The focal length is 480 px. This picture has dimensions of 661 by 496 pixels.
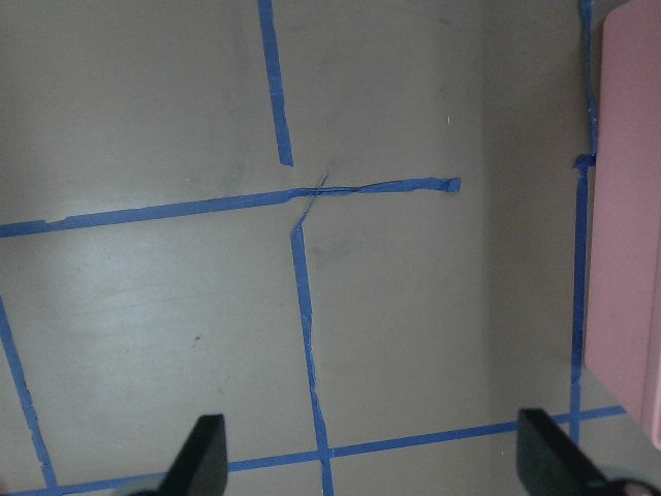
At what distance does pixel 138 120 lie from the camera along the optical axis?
0.353 m

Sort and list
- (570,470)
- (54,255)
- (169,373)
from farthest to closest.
(169,373), (54,255), (570,470)

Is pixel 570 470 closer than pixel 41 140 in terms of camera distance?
Yes

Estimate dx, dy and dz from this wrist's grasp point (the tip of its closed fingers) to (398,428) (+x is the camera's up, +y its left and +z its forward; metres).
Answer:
(-0.104, -0.048, 0.275)

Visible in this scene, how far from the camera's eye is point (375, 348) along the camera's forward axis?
41.4 centimetres

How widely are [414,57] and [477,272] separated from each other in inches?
7.07

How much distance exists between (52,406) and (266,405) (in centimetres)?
18.1

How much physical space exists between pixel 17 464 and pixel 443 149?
0.451m

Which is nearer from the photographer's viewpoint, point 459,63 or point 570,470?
point 570,470

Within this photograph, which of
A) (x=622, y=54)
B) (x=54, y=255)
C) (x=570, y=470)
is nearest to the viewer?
(x=570, y=470)

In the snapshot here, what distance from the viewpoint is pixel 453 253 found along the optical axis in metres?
0.399

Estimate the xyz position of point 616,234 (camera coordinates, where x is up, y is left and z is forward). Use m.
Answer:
(0.012, -0.219, 0.368)

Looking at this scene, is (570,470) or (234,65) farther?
(234,65)

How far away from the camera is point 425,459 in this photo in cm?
44.6

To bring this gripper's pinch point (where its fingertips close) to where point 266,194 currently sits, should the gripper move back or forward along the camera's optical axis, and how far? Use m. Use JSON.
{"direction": "forward", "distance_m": 0.214}

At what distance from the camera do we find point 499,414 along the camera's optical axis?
0.440m

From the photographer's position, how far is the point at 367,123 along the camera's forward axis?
1.204 ft

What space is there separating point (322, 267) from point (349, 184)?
71 millimetres

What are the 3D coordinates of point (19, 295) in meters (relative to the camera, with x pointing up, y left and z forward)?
(-0.036, 0.248, 0.379)

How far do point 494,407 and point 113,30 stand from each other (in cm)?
43.7

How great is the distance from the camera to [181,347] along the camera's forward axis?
1.313ft

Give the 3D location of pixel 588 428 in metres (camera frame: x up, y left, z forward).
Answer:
(-0.169, -0.242, 0.452)

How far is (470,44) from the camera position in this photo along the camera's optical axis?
0.359 meters

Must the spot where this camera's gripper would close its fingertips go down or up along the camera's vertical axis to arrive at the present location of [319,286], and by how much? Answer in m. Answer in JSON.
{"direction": "up", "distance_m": 0.027}

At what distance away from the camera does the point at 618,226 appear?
364 millimetres

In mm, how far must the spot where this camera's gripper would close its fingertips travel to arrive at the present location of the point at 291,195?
242

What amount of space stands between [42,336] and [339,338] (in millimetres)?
242
